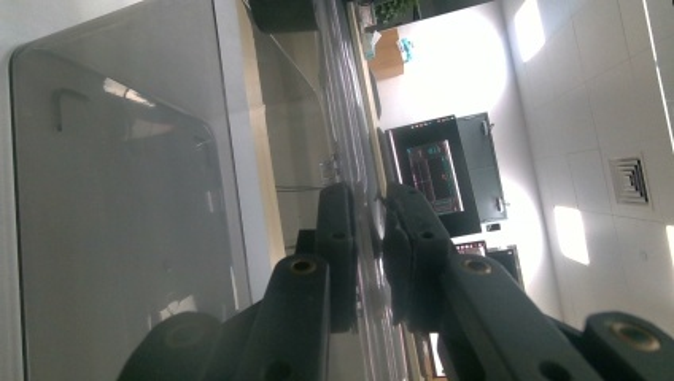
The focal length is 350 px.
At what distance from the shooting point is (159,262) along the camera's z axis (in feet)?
0.69

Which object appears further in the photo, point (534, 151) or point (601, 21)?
point (534, 151)

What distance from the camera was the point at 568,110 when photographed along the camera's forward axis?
315.0 centimetres

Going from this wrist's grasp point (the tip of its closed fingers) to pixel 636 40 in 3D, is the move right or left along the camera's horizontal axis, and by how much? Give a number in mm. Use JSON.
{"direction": "right", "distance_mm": 2050}

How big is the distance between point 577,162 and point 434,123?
88.43 inches

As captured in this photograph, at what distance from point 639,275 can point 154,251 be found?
3.61 metres

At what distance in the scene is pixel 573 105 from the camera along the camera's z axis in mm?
3078

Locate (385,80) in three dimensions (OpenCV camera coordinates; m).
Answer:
(0.571, -1.278, 4.016)

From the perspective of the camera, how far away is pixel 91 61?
0.18 meters

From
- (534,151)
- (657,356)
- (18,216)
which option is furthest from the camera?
(534,151)

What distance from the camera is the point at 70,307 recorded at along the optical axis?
5.94 inches

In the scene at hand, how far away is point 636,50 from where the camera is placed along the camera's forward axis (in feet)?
7.77

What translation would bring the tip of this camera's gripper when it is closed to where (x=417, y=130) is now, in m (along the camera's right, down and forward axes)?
(0.401, -0.305, 1.638)

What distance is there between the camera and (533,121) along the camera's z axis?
12.273ft

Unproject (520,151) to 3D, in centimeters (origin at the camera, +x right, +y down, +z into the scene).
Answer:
(205.7, -42.7, 384.0)

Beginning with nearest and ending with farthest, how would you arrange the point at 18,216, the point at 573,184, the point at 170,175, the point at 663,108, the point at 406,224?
the point at 406,224
the point at 18,216
the point at 170,175
the point at 663,108
the point at 573,184

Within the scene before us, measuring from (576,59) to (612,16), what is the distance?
45.7 cm

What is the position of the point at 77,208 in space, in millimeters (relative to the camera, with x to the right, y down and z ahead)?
(-123, 9, 162)

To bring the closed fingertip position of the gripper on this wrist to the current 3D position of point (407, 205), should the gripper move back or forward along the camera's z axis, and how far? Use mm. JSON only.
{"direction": "back", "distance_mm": 22}

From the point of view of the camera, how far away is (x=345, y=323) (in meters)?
0.08

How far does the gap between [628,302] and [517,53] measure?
2.66 metres

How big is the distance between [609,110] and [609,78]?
0.797ft

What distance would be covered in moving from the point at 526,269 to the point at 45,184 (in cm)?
443.1

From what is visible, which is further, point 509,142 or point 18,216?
point 509,142

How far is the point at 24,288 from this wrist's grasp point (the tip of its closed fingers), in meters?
0.14

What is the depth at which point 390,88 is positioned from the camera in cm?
400.8

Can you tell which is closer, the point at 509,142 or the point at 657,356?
the point at 657,356
